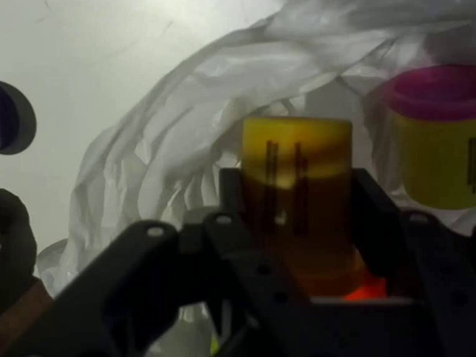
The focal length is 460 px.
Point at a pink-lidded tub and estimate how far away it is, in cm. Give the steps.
Position in the image: (452, 153)
Edges: (448, 64), (448, 209)
Apparent size = 209 - 64 = 145 px
Physical size ≈ 6.6 cm
Distance = focal length × physical size / apparent size = 460 × 6.6 / 145 = 20.9 cm
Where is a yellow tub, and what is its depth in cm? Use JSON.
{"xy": [295, 147], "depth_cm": 15.6}
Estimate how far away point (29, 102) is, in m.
0.273
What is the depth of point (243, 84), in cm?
18.2
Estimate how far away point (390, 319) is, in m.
0.091
